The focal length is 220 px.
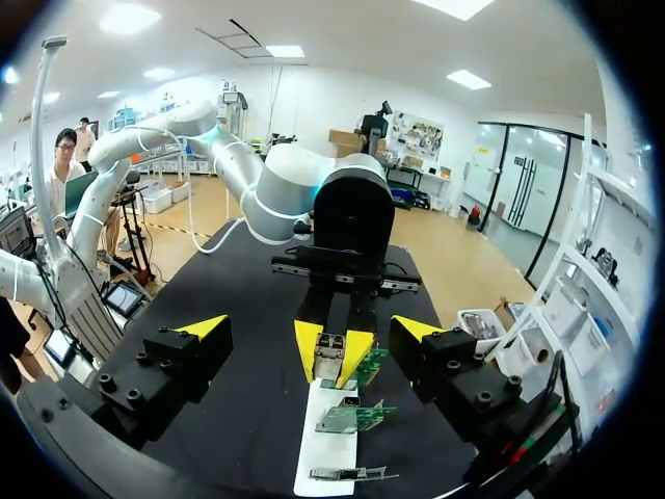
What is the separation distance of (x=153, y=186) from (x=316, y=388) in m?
3.63

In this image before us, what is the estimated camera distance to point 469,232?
127.16 inches

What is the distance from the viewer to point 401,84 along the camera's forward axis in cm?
305.8

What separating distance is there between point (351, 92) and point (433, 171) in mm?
2194

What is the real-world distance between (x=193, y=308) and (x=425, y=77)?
4659 millimetres

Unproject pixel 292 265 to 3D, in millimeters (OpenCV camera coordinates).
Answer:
(-24, 21, 201)

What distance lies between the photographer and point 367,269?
19.3 cm

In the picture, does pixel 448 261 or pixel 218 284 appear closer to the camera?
pixel 218 284

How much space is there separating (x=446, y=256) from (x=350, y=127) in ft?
8.93

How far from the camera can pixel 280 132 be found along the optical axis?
11.889ft

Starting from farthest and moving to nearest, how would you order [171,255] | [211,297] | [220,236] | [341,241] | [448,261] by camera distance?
[448,261]
[171,255]
[220,236]
[211,297]
[341,241]

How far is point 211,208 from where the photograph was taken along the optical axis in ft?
8.68

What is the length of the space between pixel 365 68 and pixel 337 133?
145.6 centimetres

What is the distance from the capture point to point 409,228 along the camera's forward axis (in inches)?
115.50

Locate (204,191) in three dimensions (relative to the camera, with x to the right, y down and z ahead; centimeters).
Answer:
(-187.0, -83.0, 318.2)

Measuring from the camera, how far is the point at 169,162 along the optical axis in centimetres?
367.6

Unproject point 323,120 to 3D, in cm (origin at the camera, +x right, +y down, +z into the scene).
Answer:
(9.0, -218.9, 349.5)

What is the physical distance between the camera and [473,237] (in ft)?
9.98

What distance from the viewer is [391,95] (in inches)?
125.98

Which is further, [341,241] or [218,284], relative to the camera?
[218,284]

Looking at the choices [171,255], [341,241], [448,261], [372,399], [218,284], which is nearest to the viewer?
[341,241]

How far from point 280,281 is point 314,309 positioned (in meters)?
0.38

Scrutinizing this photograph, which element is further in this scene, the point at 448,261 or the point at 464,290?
the point at 448,261
